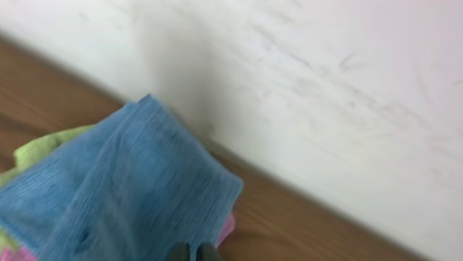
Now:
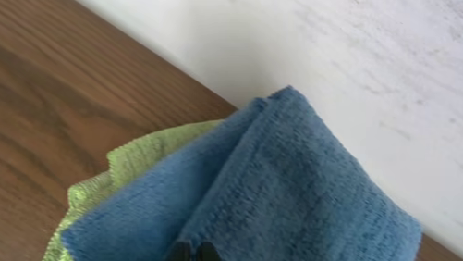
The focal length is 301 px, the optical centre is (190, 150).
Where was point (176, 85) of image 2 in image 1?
[83, 98]
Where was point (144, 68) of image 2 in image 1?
[55, 87]
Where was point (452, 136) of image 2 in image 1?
[293, 118]
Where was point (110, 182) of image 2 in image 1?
[16, 170]
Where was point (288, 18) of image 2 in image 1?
[159, 40]
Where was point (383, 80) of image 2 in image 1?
[236, 81]
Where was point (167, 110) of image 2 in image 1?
[76, 119]
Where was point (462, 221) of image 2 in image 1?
[326, 182]
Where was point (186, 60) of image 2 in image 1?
[93, 77]
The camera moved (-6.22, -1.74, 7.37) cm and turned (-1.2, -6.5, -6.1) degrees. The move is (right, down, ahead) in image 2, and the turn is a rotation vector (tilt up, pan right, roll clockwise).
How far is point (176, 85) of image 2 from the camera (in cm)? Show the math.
Same point in image 1: (83, 98)
Lens distortion: small
Without the rotation = (83, 98) rotated by (1.2, 6.5, 6.1) degrees = (126, 84)
Disparity in x = 126 − 176 = -50 px
Pixels from centre = 126 − 190 = -64 px
Depth = (focal length × move right − pixels from centre × move ahead) ÷ disparity = (301 × (-6.22) − (-64) × 7.37) ÷ (-50) = (-1872.22 − (-471.68)) ÷ (-50) = -1400.54 ÷ (-50) = 28.0 cm
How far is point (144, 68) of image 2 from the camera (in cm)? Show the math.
Same point in image 1: (55, 87)
Lens distortion: small
Without the rotation = (55, 87) rotated by (1.2, 6.5, 6.1) degrees = (101, 71)
Disparity in x = 101 − 144 = -43 px
Pixels from centre = 101 − 190 = -89 px
Depth = (focal length × move right − pixels from centre × move ahead) ÷ disparity = (301 × (-6.22) − (-89) × 7.37) ÷ (-43) = (-1872.22 − (-655.93)) ÷ (-43) = -1216.29 ÷ (-43) = 28.3 cm
